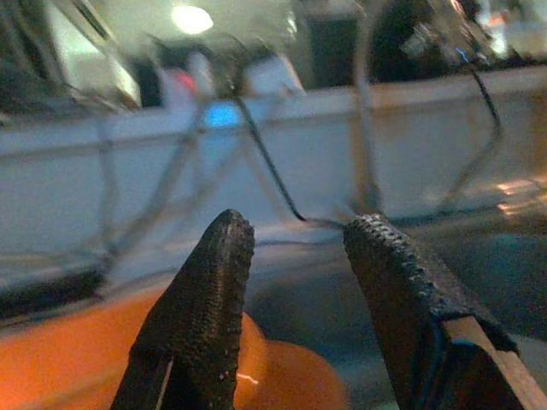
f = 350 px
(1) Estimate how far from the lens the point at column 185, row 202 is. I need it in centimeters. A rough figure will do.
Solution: 50 cm.
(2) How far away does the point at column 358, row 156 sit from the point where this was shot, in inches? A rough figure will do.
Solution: 21 in.
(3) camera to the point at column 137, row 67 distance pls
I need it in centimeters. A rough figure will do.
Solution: 52 cm.
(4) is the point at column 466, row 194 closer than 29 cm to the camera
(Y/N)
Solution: N.
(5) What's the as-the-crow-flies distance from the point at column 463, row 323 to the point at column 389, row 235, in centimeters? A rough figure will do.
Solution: 3 cm.
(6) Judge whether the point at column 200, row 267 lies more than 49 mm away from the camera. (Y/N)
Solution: Y.
